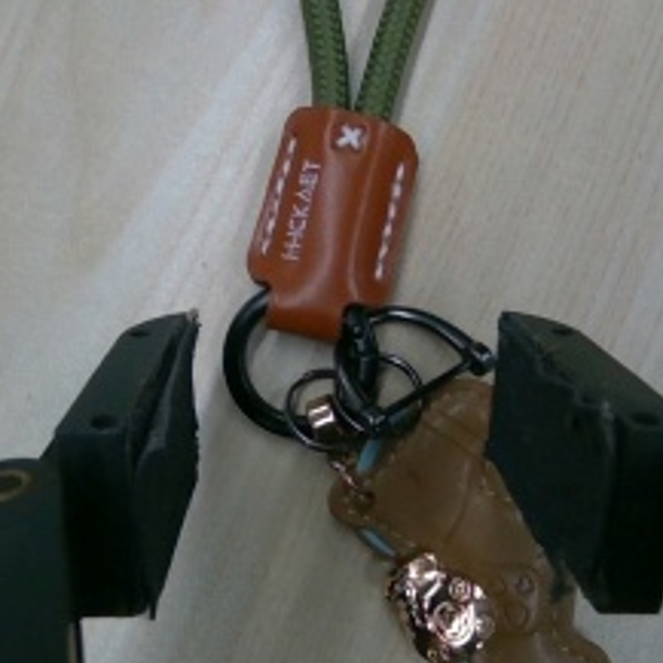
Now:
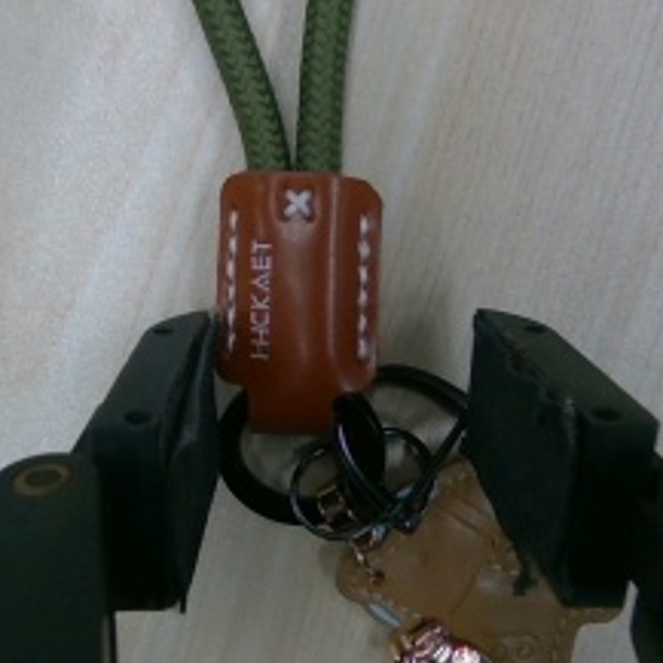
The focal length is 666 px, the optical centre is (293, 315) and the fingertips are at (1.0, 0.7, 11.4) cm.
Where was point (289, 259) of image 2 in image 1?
[332, 179]
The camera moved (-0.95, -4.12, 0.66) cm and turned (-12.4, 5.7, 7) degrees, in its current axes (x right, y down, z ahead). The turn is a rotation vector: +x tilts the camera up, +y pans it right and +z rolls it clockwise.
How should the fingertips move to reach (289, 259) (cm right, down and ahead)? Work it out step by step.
Same point in image 1: (332, 179)
Lens distortion: small
Corrected for the turn = (332, 179) rotated by (12.4, -5.7, -7) degrees = (239, 20)
Shift in y = 20 - 259 = -239 px
Pixels from centre = 20 - 315 = -295 px
Depth = (focal length * move down - pixels from centre * move ahead) / shift = (666 * (-4.12) - (-295) * 0.66) / (-239) = (-2743.92 - (-194.7)) / (-239) = -2549.22 / (-239) = 10.7 cm
Right of the camera = (x - centre x) * depth / focal length = (289 - 293) * 10.7 / 666 = -0.1 cm
Down from the camera = (y - centre y) * depth / focal length = (259 - 315) * 10.7 / 666 = -0.9 cm
Offset = (right, down, depth) - fingertips = (-0.1, -0.9, 10.7) - (1.0, 0.7, 11.4) = (-1.1, -1.6, -0.7) cm
Would the fingertips close on that exact spot? maybe
